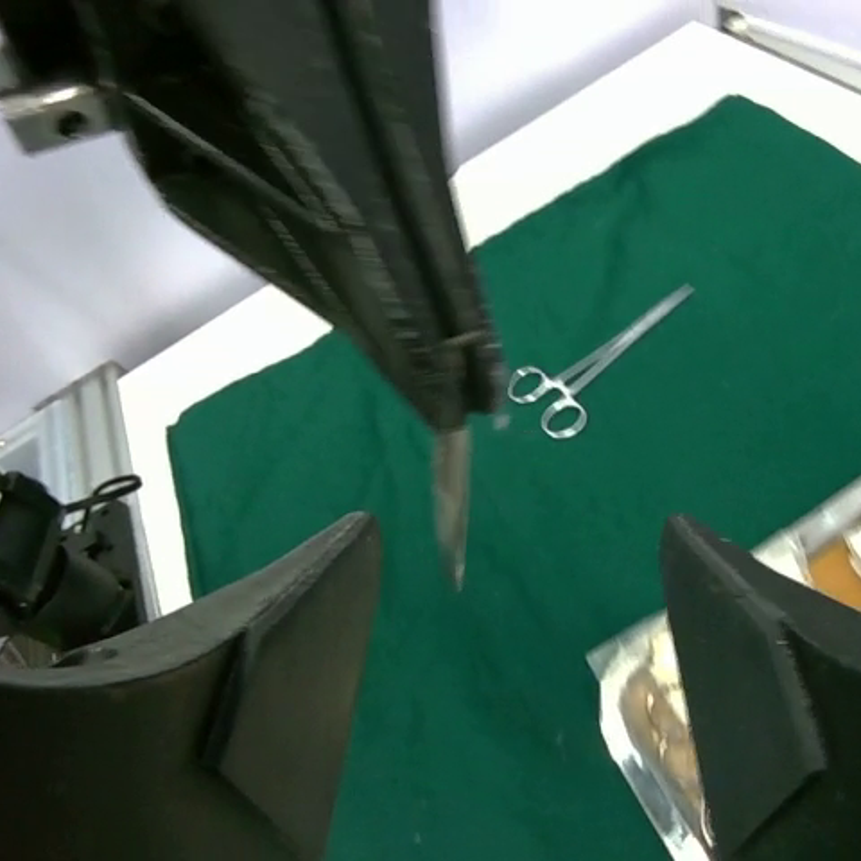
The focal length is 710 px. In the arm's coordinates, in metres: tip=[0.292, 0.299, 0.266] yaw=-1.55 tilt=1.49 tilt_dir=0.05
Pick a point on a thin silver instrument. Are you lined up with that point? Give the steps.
Thin silver instrument: at (569, 381)
Where the gripper would land if lowered vertically: (506, 517)
Offset right in the picture ≈ -0.043 m, after correcting for the viewing angle (in raw pixels, the point is right of the landing spot)
Offset up in the picture ≈ 0.254 m
Picture right, in the arm's axes = (cos(yaw), sin(yaw)) = (cos(-1.55), sin(-1.55)) = (0.021, -1.000)
Picture up, in the arm's axes = (-sin(yaw), cos(yaw)) = (1.000, 0.021)
Move = offset right * picture right + offset up * picture up = -0.043 * (0.021, -1.000) + 0.254 * (1.000, 0.021) = (0.253, 0.048) m
Goal = tip + move = (0.292, 0.299) + (0.253, 0.048) = (0.545, 0.347) m
Distance to move = sqrt(0.253^2 + 0.048^2) = 0.258 m
Lined up (within 0.02 m)? 0.258 >= 0.02, so no
